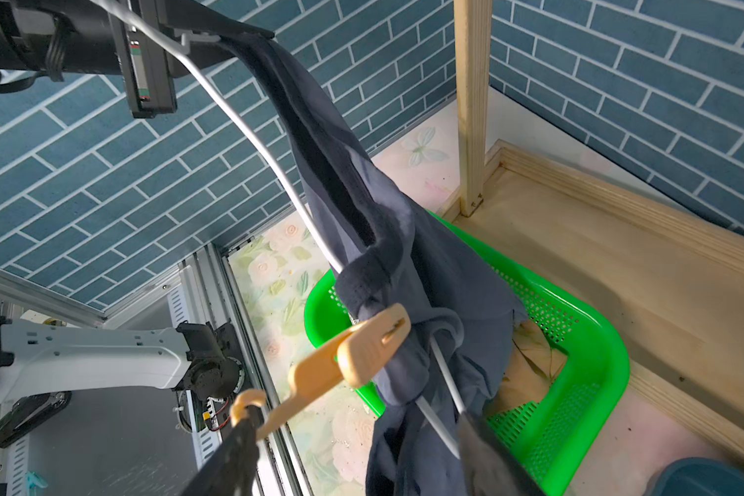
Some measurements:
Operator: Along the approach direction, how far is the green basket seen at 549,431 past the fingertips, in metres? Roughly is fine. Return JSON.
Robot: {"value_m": 0.22}
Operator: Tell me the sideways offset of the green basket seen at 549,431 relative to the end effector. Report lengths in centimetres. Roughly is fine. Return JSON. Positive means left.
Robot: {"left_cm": -25}
